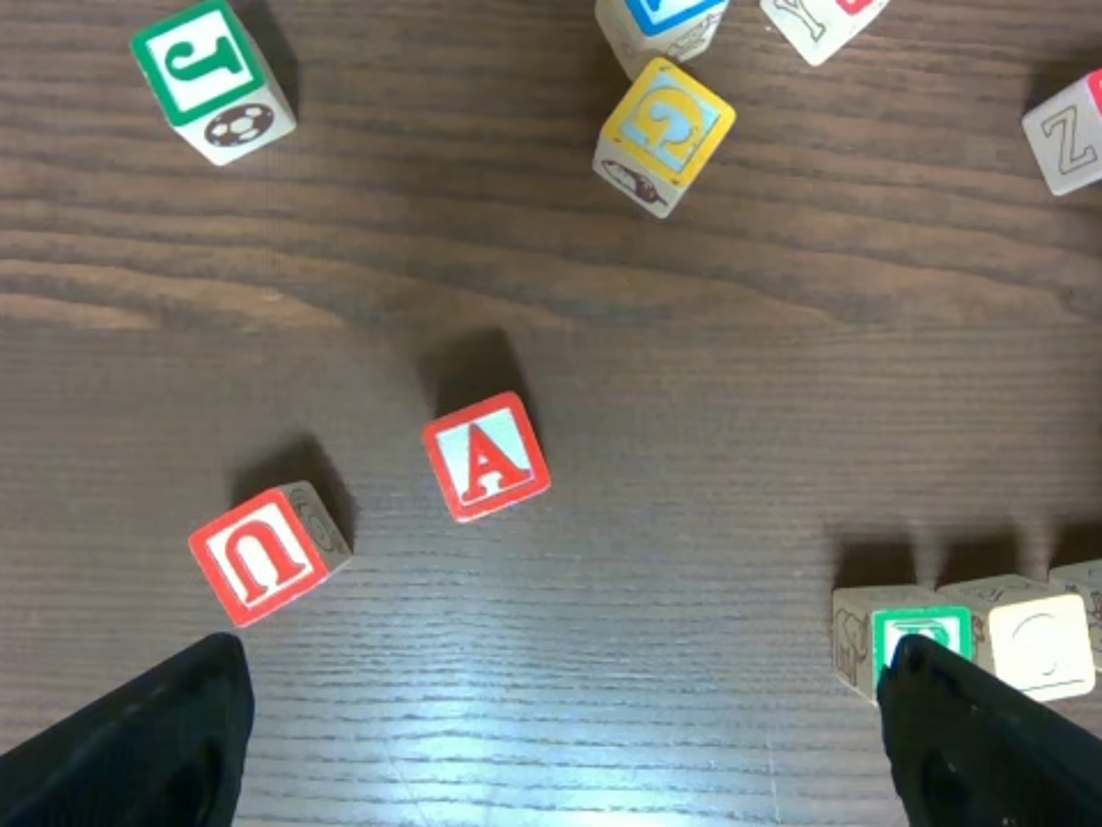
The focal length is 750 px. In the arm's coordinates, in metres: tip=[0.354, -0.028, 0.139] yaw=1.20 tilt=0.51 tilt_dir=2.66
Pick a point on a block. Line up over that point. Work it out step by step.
Block: pixel (200, 60)
Spot straight below the gripper: (528, 541)
Gap right in the picture ≈ -0.097 m
Gap up in the picture ≈ 0.138 m
Picture right, in the arm's axes = (cos(yaw), sin(yaw)) = (cos(1.20), sin(1.20)) = (0.362, 0.932)
Picture up, in the arm's axes = (-sin(yaw), cos(yaw)) = (-0.932, 0.362)
Move = gap right · picture right + gap up · picture up = -0.097 · (0.362, 0.932) + 0.138 · (-0.932, 0.362) = (-0.164, -0.040) m
Target = tip + move = (0.354, -0.028) + (-0.164, -0.040) = (0.190, -0.068) m
Distance to move = √((-0.164)² + (-0.040)²) = 0.169 m
Already lined up (within 0.02 m)? 0.169 ≥ 0.02, so no
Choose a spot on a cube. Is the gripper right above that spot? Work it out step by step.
Cube: pixel (664, 129)
Spot straight below the gripper: (528, 541)
Gap right in the picture ≈ 0.037 m
Gap up in the picture ≈ 0.123 m
Picture right, in the arm's axes = (cos(yaw), sin(yaw)) = (cos(1.20), sin(1.20)) = (0.362, 0.932)
Picture up, in the arm's axes = (-sin(yaw), cos(yaw)) = (-0.932, 0.362)
Move = gap right · picture right + gap up · picture up = 0.037 · (0.362, 0.932) + 0.123 · (-0.932, 0.362) = (-0.101, 0.079) m
Target = tip + move = (0.354, -0.028) + (-0.101, 0.079) = (0.253, 0.051) m
Distance to move = √((-0.101)² + 0.079²) = 0.128 m
Lined up (within 0.02 m)? 0.128 ≥ 0.02, so no
